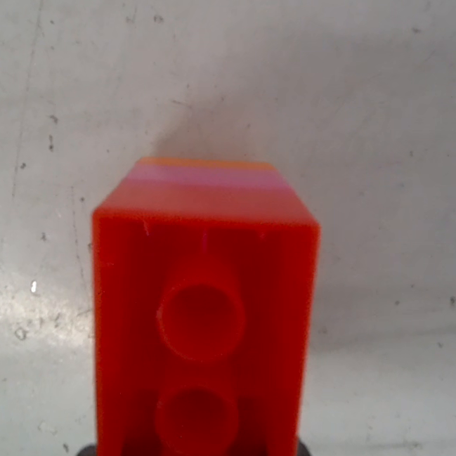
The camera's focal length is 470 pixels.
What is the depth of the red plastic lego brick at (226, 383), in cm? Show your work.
Physical span ≈ 3.1 cm
Endpoints: (96, 376), (301, 387)
Span in pixels = √((301 - 96)² + (387 - 376)²) = 205 px
Depth = focal length · physical span / span in pixels = 470 · 3.1 / 205 = 7.1 cm
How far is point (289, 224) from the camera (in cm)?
6.6
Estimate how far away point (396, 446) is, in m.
0.13
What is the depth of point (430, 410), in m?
0.13
